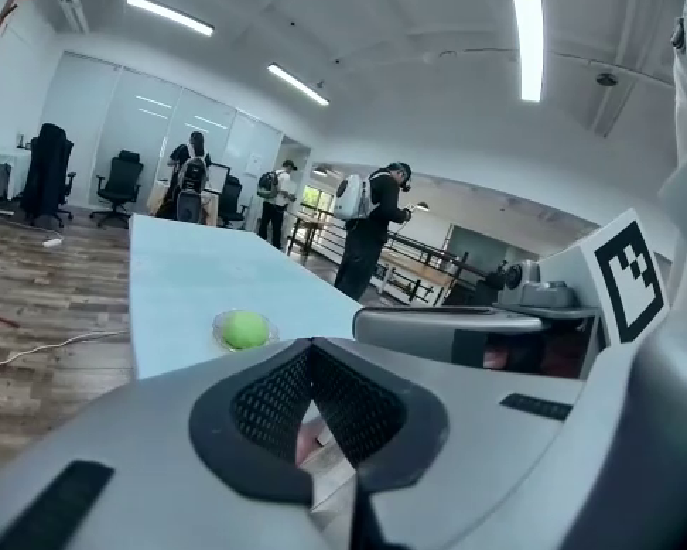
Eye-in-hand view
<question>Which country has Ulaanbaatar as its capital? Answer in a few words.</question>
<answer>Mongolia</answer>
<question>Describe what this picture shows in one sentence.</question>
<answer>A gripper's jaws are in front of a pale table holding a round green object in a clear dish, with three people wearing backpacks standing in a bright room with a wooden floor.</answer>
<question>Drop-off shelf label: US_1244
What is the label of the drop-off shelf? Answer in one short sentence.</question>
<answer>The drop-off shelf label is US_1244.</answer>
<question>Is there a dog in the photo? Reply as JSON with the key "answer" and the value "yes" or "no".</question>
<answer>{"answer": "no"}</answer>
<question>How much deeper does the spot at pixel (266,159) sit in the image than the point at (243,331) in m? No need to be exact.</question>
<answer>approximately 3.5 metres</answer>
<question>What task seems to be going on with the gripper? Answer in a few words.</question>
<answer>Reaching toward a round green object</answer>
